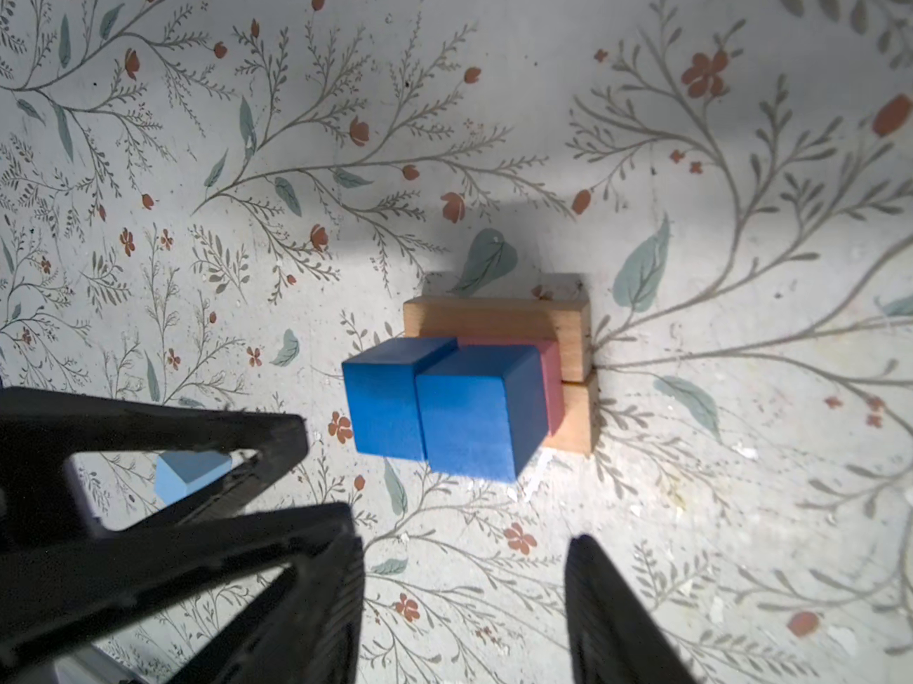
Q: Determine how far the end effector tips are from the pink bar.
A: 7.9 cm
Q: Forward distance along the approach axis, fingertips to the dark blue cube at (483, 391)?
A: 4.4 cm
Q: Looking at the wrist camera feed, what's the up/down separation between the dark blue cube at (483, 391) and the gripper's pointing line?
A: Up by 0.5 cm
